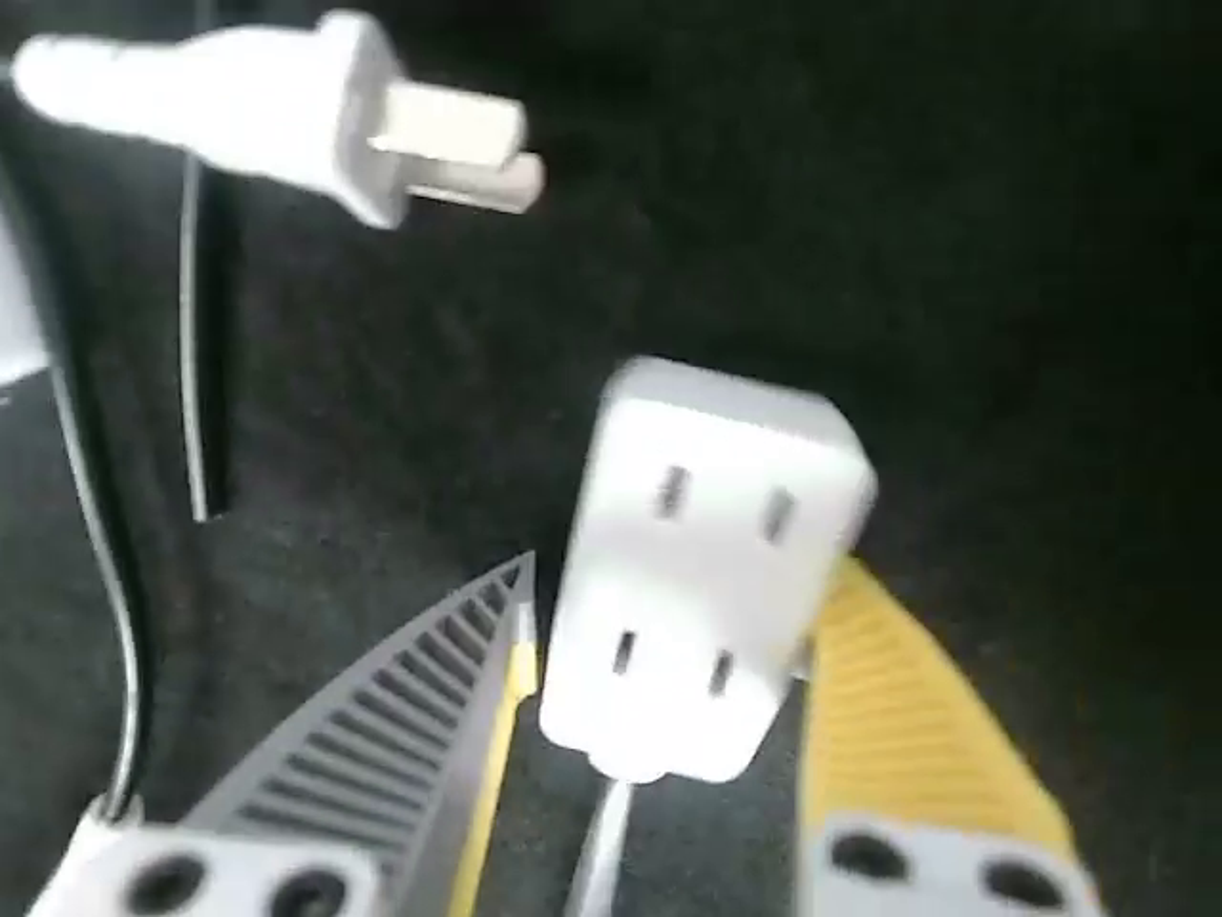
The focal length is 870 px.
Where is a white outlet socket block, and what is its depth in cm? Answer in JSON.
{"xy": [728, 491], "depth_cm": 9.3}
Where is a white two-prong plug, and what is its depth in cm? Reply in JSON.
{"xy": [316, 109], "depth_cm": 8.3}
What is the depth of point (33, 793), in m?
0.146
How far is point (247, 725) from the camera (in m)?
0.136
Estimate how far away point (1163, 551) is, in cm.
11.2
